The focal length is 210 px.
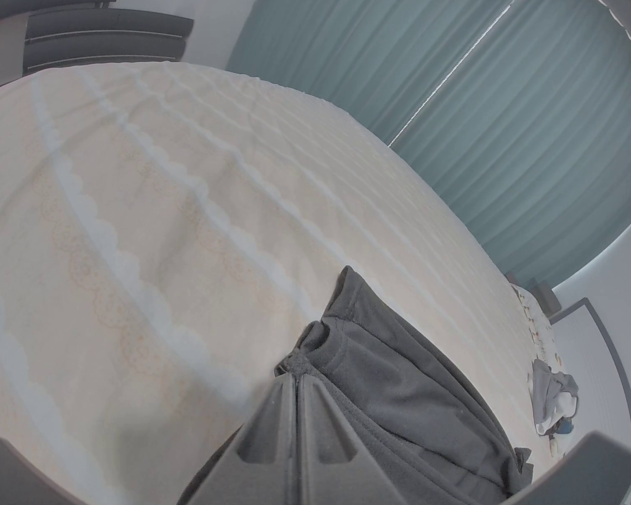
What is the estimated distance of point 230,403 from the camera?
0.086 m

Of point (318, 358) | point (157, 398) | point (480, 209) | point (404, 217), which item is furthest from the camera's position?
point (480, 209)

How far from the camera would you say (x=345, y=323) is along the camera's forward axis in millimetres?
152

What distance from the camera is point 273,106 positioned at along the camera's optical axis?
43.2cm

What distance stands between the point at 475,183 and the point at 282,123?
1465 millimetres

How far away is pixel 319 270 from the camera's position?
0.183 m

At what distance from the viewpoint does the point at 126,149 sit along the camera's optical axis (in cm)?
13.5

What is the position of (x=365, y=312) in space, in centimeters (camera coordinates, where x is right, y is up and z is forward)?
(4.0, -4.7, 16.4)

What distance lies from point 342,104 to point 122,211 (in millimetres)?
1717

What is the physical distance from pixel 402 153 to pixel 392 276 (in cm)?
145.8

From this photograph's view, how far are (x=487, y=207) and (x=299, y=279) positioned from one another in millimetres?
1693

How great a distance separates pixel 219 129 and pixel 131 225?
0.193m

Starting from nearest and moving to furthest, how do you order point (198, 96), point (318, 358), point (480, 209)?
point (318, 358), point (198, 96), point (480, 209)

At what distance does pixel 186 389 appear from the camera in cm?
7.9

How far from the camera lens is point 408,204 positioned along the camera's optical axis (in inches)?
19.35

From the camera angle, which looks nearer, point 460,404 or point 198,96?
point 460,404

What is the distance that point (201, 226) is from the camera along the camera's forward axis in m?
0.139

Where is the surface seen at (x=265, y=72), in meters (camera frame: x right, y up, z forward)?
(-0.392, 1.563, 1.512)

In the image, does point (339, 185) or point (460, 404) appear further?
point (339, 185)

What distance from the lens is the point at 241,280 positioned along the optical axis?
13.4 centimetres

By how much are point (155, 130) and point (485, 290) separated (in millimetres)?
778

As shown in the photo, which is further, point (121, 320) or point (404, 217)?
point (404, 217)

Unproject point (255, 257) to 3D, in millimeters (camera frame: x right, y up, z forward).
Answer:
(-44, -3, 151)
